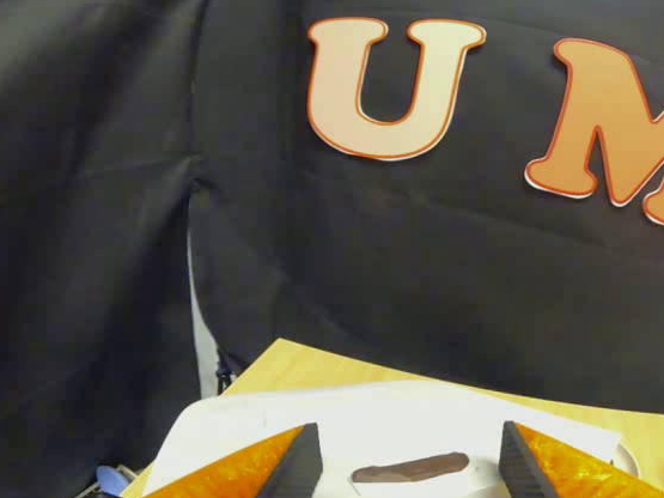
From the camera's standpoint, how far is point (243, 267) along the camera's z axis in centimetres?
89.5

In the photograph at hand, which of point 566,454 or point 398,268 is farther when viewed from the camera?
point 398,268

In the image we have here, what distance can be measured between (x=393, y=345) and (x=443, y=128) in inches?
19.11

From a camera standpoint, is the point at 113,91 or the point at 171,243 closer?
the point at 113,91

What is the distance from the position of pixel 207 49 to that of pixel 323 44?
0.943ft

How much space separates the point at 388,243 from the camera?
67.7 centimetres

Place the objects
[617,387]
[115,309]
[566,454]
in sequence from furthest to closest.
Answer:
[115,309] → [617,387] → [566,454]

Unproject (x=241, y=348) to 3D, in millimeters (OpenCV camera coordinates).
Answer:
(-253, 297, 980)

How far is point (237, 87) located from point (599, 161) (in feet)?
2.354

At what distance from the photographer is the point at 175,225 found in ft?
2.692

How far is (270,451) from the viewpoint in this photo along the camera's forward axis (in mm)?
123

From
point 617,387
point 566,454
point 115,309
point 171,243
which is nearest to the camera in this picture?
point 566,454

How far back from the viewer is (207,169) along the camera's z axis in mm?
819

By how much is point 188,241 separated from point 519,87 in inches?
30.66

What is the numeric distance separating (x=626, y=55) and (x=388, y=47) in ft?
1.320

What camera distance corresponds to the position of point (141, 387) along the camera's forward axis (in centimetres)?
78.4

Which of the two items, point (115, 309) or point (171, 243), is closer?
point (115, 309)

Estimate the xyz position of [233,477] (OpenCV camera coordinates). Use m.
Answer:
(-0.037, 0.082, 0.102)

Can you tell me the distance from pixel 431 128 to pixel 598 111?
0.903 feet

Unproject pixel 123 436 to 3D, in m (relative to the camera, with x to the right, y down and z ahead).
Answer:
(-0.535, 0.485, 0.724)

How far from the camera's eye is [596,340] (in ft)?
1.741

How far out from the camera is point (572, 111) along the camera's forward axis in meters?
0.463

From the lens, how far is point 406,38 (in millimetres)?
566
